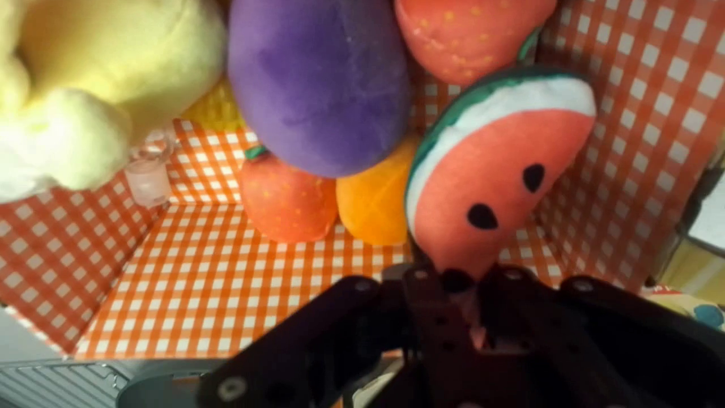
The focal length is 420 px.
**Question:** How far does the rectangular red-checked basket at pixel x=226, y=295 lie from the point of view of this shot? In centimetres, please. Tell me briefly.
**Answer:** Close to 21.5 cm.

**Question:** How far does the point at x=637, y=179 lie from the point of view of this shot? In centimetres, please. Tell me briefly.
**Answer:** Close to 14.9 cm.

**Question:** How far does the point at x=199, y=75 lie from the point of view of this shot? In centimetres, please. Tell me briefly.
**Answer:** Close to 13.4 cm.

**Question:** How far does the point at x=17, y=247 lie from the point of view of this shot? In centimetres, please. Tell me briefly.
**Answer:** Close to 16.7 cm.

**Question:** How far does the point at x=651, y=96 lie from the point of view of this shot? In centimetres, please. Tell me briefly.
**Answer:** Close to 13.6 cm.

